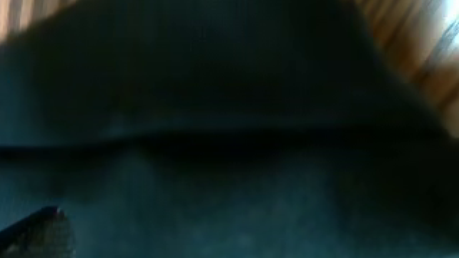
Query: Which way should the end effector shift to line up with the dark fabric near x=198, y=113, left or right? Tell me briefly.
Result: That's left.
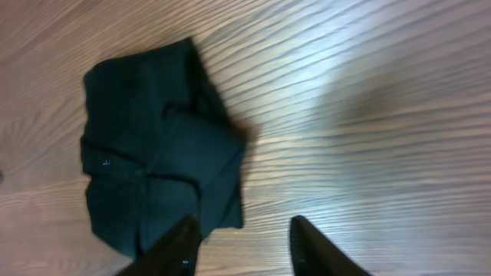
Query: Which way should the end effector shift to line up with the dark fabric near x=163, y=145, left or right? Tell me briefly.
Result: That's left.
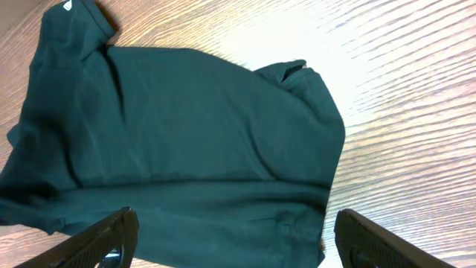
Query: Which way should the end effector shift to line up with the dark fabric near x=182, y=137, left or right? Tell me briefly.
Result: That's left.
